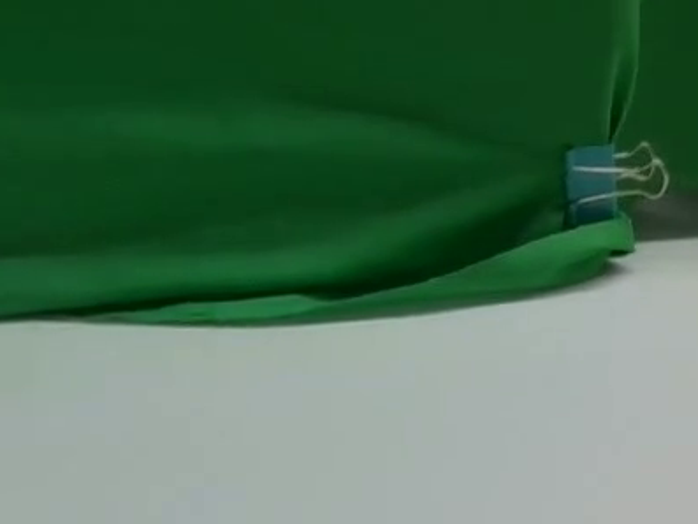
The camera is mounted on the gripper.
Input: Could you estimate how far point (644, 157) is from the camera, in centimetres? Round it. Tell me briefly.
Output: About 62 cm.
Input: How far from point (498, 41) is point (50, 371), in centimetres? Round it. Tell me briefly.
Output: Close to 20 cm.
Input: Give me the depth of point (498, 41). Measure in centimetres. Round it. Tell me briefly.
Output: Approximately 58 cm.
Input: Checking: how far is point (484, 322) from my camera right now, in centimetres? Round it. Tell me briefly.
Output: Approximately 58 cm.
Input: Is point (493, 479) more remote from the camera than point (123, 34)? True or false?
Output: False.
Input: From this vantage point, how far off is point (176, 271), in centimetres? Round it. Tell me briefly.
Output: 60 cm.
Input: Does point (50, 371) sit beyond the 30 cm mark from the camera? True or false?
Output: True.
